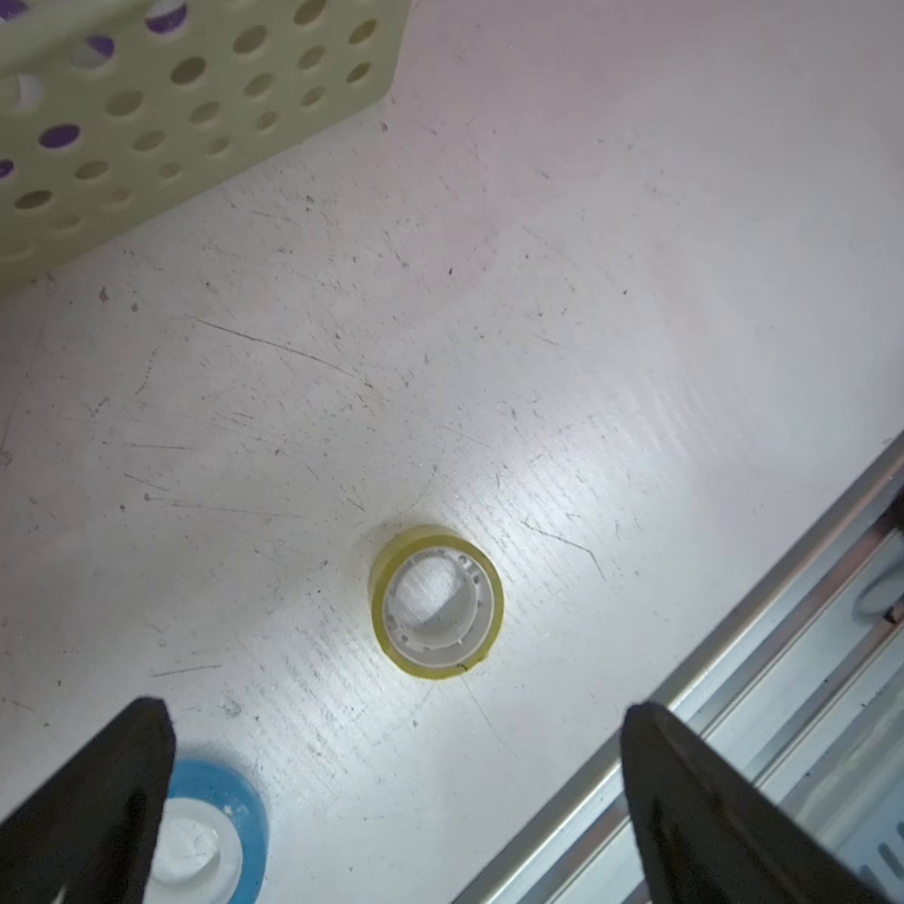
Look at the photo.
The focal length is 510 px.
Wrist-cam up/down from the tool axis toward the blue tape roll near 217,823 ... Down
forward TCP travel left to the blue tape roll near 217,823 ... 0.029 m
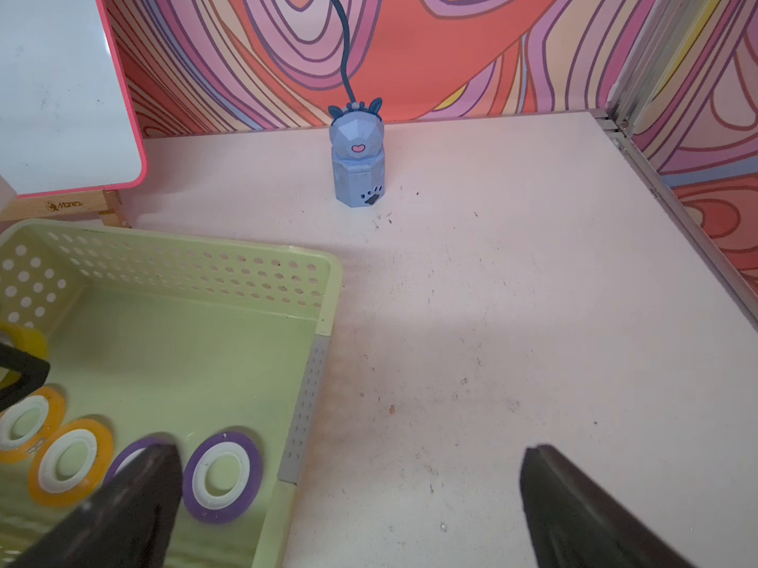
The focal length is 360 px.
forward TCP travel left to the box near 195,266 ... 0.215 m
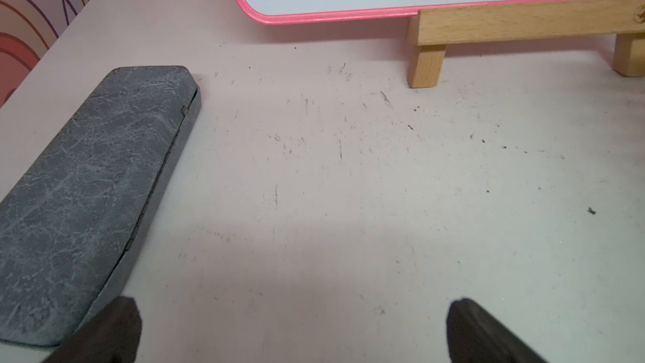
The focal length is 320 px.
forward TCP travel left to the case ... 0.069 m
